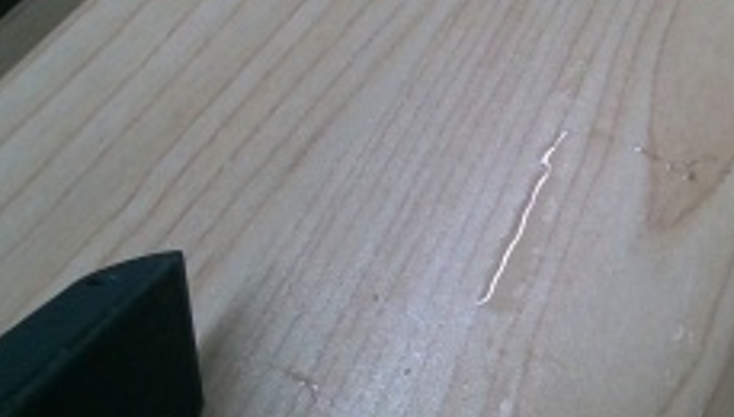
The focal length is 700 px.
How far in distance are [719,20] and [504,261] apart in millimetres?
83

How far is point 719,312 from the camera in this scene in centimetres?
12.5

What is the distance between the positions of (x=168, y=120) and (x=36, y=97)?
0.032m

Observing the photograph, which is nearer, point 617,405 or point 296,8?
point 617,405

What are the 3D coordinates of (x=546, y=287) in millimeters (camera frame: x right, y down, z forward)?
(35, 15, 131)

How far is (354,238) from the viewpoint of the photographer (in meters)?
0.140

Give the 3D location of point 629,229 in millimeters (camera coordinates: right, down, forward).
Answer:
(53, 4, 135)

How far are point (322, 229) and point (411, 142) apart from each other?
0.027m

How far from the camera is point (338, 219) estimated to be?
143mm

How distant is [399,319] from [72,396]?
7.1 centimetres

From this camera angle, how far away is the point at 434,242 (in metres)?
0.138

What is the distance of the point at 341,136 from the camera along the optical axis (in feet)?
0.500

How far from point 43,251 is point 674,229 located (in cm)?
12.6

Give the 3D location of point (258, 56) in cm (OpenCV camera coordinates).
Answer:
(-2.4, -3.5, 16.5)

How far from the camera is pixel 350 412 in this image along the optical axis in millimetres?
125

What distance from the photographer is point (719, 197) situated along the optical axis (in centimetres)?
13.6

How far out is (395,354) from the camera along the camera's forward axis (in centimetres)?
12.9

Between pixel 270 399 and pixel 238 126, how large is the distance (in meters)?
0.062

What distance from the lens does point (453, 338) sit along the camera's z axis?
5.07 inches

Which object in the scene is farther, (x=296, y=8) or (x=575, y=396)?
(x=296, y=8)

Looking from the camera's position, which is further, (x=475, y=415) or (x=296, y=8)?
(x=296, y=8)
